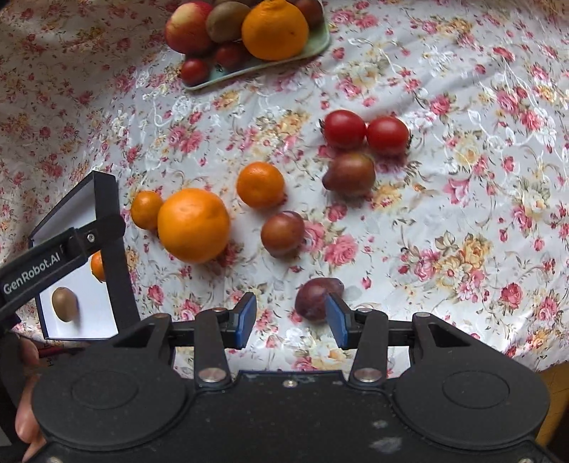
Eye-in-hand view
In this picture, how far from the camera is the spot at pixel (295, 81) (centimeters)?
24 cm
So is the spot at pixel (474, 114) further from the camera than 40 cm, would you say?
No
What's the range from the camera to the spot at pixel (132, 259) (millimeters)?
287 mm
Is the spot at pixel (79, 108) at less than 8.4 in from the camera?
No
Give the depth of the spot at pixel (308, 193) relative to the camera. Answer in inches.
9 in
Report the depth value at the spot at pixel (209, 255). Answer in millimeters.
216 mm
